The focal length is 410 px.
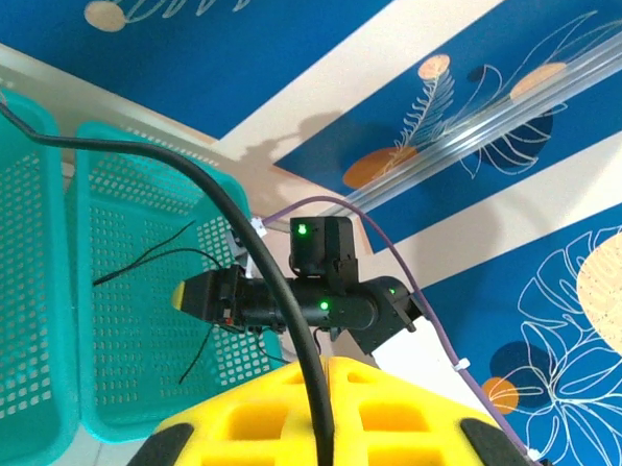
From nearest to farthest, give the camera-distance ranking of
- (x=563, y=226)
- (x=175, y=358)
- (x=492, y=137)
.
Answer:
(x=175, y=358) → (x=563, y=226) → (x=492, y=137)

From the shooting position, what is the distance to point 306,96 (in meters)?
0.594

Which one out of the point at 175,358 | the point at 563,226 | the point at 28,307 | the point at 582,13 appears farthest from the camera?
the point at 563,226

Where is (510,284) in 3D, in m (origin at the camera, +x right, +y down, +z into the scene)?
(0.365, 0.093, 0.740)

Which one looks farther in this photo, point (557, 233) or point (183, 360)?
point (557, 233)

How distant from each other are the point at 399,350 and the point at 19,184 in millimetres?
419

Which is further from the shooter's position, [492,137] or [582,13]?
[492,137]

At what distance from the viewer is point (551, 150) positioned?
73.2cm

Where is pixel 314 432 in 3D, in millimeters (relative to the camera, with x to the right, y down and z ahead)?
(1, 30, 62)

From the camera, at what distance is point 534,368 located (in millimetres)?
698

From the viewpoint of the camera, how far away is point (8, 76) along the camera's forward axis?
43.8 centimetres

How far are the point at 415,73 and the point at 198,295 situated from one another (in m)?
0.449

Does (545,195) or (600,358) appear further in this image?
(545,195)

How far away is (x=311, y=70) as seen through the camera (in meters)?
0.549

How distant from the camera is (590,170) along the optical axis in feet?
2.277

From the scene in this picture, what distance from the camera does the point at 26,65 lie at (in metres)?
0.431

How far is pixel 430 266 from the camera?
32.72 inches

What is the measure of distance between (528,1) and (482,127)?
268mm

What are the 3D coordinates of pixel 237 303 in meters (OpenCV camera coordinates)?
(-0.081, 0.078, 0.454)

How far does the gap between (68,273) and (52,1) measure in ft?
0.835

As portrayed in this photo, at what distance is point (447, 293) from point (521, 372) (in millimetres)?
186

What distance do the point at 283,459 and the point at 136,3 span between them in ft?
1.525

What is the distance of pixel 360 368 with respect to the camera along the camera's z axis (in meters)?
0.084
